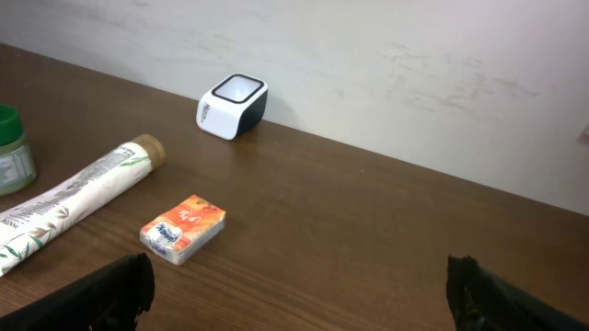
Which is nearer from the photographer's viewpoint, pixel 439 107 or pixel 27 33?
pixel 439 107

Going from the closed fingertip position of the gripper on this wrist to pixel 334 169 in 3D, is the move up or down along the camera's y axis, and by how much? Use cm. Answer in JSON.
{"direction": "up", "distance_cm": 2.6}

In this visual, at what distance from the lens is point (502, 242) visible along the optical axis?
0.43m

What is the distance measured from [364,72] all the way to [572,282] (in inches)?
16.83

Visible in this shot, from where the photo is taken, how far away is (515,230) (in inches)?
18.09

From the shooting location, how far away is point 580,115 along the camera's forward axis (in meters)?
0.48

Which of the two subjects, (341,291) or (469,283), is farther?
(341,291)

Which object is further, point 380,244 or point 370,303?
point 380,244

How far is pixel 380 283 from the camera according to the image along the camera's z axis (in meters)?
0.32

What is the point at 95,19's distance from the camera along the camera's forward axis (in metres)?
0.66

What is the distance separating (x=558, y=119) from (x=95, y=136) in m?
0.75

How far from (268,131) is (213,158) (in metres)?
0.16

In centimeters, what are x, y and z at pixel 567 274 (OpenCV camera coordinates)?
(36.4, 14.6, 39.2)

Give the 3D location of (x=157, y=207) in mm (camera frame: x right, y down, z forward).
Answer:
(-159, 51, 353)

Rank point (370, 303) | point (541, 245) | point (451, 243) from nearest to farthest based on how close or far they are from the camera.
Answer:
point (370, 303) → point (451, 243) → point (541, 245)

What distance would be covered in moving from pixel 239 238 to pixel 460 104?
0.45 m

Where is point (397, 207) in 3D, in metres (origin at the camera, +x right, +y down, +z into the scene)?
(0.159, 0.065, 0.451)

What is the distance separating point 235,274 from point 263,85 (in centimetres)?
37.5

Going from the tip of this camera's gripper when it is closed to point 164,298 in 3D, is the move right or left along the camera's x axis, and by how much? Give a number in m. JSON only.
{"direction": "left", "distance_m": 0.110}

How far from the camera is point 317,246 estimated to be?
0.35 m

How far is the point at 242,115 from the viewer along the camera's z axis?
51.4 cm

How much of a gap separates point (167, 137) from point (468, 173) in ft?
1.84

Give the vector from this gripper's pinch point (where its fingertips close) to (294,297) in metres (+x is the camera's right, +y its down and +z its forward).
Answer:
(0.003, 0.091, 0.186)

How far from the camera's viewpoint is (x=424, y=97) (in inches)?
21.17

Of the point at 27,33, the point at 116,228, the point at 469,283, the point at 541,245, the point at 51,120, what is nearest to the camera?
the point at 469,283

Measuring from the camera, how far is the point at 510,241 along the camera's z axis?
43.2cm

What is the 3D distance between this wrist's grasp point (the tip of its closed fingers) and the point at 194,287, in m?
0.21
